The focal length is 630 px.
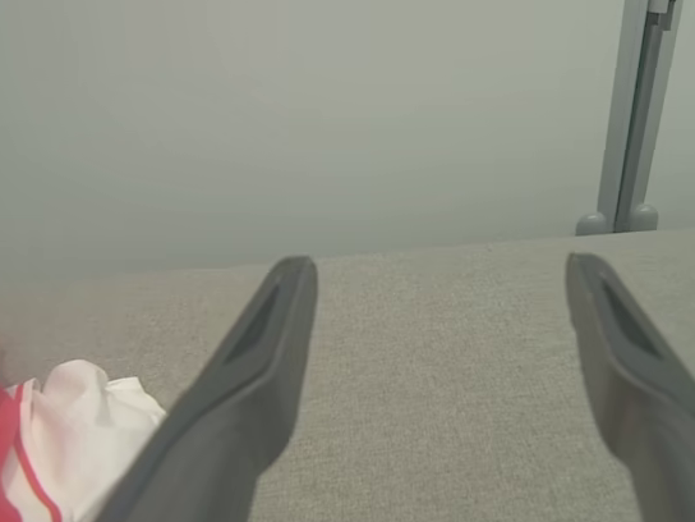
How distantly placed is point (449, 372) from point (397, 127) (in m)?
0.407

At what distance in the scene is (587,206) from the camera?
765 mm

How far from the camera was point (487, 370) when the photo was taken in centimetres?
35.0

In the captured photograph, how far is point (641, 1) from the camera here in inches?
24.92

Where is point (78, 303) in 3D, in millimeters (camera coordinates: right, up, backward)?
(-180, -28, -468)

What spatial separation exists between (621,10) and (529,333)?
45.1 cm

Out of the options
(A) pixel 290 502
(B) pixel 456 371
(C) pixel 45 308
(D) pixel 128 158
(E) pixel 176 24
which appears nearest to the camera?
(A) pixel 290 502

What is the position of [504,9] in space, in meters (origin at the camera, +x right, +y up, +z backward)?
(0.164, 0.266, -0.631)

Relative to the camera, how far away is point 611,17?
0.638 m

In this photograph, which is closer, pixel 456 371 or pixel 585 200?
pixel 456 371

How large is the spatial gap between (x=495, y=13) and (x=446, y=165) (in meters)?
0.183

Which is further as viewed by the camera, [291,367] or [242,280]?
[242,280]

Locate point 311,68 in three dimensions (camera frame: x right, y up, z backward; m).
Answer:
(-0.038, 0.202, -0.663)

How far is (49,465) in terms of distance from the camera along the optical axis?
0.960 ft

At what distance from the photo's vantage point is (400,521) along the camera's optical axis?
0.914ft

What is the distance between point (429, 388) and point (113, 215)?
51.7 centimetres

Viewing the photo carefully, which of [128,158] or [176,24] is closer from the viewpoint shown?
[176,24]

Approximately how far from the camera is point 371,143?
0.711 m

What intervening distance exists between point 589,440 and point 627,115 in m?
0.530

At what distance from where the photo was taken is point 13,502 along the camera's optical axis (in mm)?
261

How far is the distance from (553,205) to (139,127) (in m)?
0.484

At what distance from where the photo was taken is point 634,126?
2.365 feet

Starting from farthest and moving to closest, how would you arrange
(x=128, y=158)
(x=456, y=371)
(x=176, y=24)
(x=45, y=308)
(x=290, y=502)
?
(x=128, y=158), (x=176, y=24), (x=45, y=308), (x=456, y=371), (x=290, y=502)
